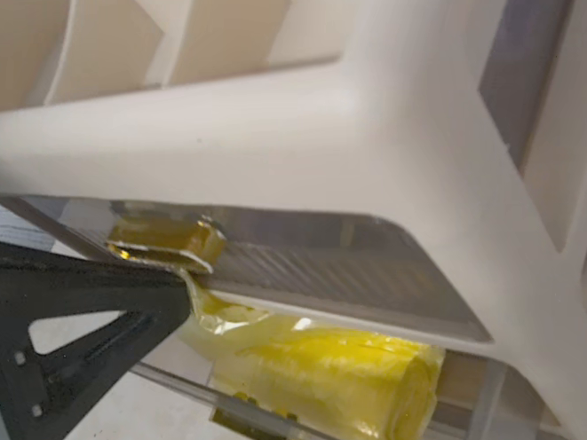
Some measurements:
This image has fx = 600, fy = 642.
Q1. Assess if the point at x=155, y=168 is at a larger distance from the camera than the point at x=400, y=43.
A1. yes

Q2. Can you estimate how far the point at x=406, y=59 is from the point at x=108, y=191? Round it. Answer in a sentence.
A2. The direct distance between the point at x=108, y=191 and the point at x=406, y=59 works out to 9 cm.

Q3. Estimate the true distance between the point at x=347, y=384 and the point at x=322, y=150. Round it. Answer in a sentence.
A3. The estimated distance from the point at x=322, y=150 to the point at x=347, y=384 is 14 cm.

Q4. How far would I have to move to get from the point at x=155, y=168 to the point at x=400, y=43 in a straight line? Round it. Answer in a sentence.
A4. A string stretched from the point at x=155, y=168 to the point at x=400, y=43 would measure 6 cm.

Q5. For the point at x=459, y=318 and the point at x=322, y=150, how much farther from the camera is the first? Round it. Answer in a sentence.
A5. The camera's distance to the point at x=459, y=318 is greater than its distance to the point at x=322, y=150 by 6 cm.

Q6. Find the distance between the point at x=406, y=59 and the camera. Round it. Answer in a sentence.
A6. The range from the camera to the point at x=406, y=59 is 9 cm.

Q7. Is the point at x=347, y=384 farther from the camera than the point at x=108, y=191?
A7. yes

